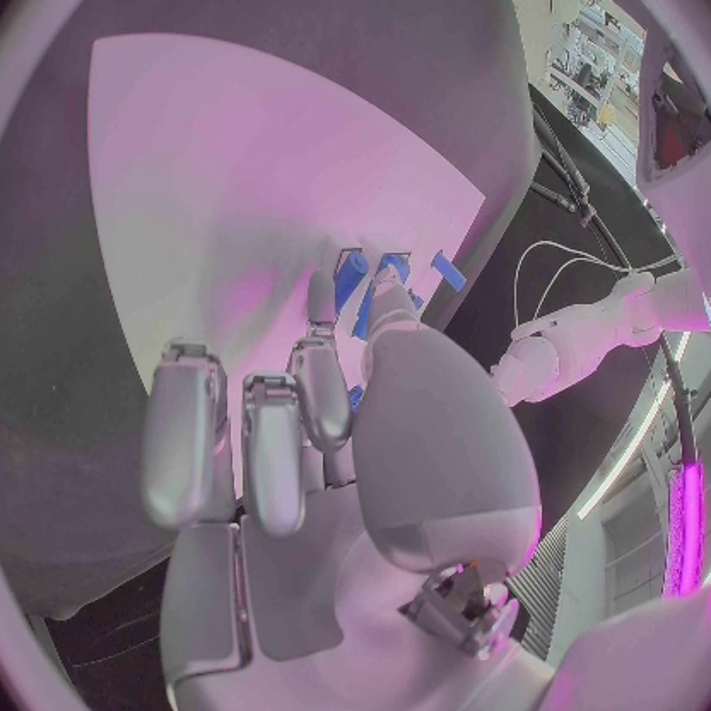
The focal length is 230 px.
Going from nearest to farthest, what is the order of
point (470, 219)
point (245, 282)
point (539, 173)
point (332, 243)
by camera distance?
1. point (245, 282)
2. point (332, 243)
3. point (470, 219)
4. point (539, 173)

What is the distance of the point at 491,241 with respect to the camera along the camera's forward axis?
1.674 feet

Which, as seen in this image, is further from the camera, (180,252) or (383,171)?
(383,171)

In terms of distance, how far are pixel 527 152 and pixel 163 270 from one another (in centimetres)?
55.6

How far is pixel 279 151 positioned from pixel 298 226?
36 millimetres

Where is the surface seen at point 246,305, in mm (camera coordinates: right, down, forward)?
(-61, -22, 120)

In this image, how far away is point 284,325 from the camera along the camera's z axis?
0.15m

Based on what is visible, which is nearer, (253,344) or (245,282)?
(245,282)

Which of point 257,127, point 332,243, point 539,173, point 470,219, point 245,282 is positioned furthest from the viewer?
point 539,173

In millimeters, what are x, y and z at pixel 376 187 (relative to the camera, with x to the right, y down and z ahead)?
(13, -86, 131)

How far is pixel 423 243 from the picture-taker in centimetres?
22.4

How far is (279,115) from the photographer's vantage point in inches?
2.70

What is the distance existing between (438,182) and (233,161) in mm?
172

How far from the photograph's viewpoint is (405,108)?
0.10 metres

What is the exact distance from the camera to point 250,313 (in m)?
0.12

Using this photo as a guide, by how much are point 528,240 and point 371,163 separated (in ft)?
2.36

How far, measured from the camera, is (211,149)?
6.0cm

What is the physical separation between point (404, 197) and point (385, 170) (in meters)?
0.04

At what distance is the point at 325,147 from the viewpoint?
92 mm

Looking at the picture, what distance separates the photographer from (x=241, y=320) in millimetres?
124

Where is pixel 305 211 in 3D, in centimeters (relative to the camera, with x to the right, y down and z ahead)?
(-2.6, -5.9, 10.8)

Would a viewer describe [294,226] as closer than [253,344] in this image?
Yes

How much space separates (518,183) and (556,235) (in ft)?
0.89
